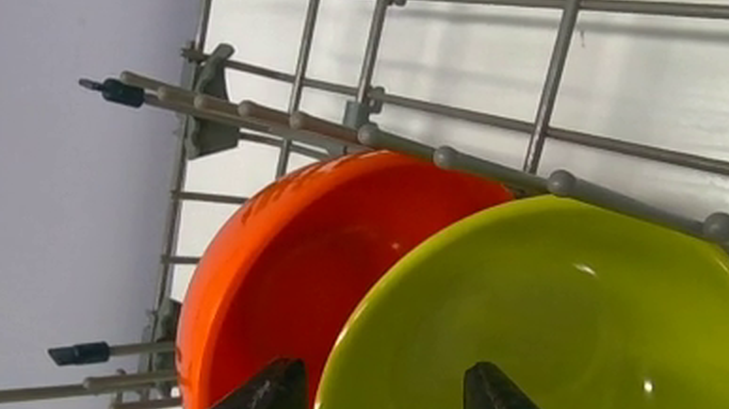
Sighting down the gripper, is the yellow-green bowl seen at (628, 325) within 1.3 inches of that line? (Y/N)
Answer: N.
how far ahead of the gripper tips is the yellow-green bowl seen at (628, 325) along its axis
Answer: 3.7 centimetres.
